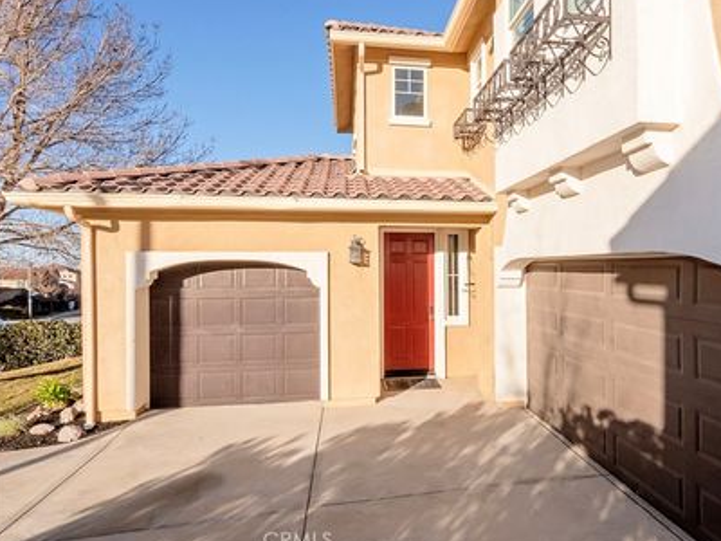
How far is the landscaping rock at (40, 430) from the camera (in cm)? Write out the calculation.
Edge pixels: (28, 429), (54, 429)
Physical size ≈ 36.6 cm
Size in the image = 54 − 28 = 26 px
Focal length ≈ 470 px
Distance = focal length × physical size ÷ size in the image = 470 × 36.6 ÷ 26 = 661.6 cm
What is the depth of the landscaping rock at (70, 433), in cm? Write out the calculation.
Edge pixels: (56, 435), (85, 431)
Physical size ≈ 40.0 cm
Size in the image = √((85 − 56)² + (435 − 431)²) = 29 px
Distance = focal length × physical size ÷ size in the image = 470 × 40.0 ÷ 29 = 648.3 cm
